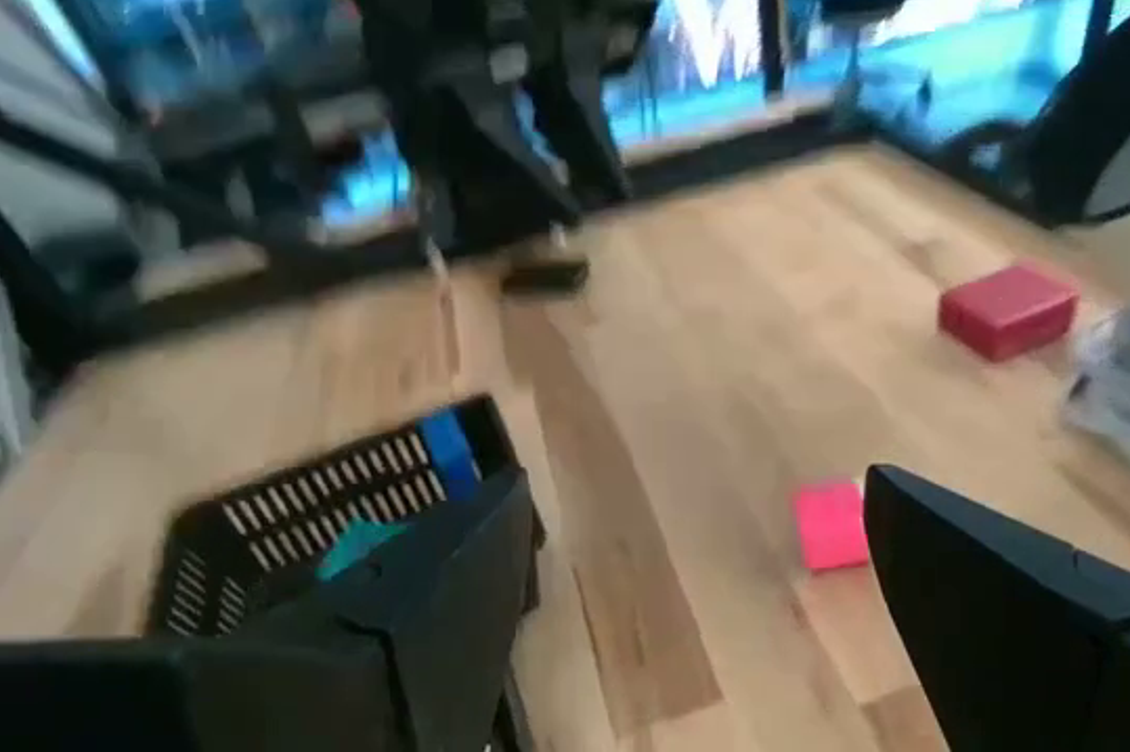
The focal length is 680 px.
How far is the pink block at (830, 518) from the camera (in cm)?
27.7
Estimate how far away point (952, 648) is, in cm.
8.2
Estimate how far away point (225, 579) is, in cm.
30.7
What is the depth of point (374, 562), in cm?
7.2
